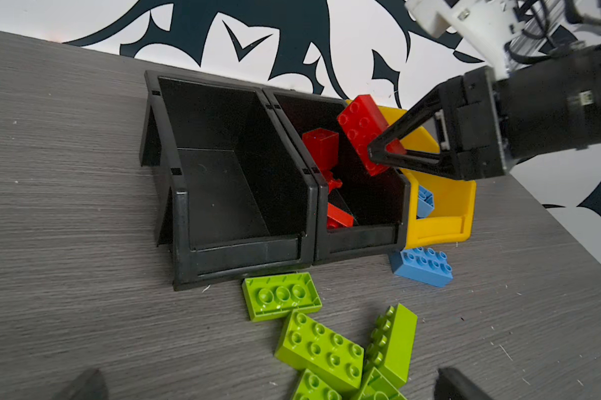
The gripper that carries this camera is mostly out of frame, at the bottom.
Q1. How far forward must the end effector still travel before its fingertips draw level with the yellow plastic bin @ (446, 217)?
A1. Looking down the gripper's axis, the fingertips are behind the yellow plastic bin @ (446, 217) by 289 millimetres.

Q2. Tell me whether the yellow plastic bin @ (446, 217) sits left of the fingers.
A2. No.

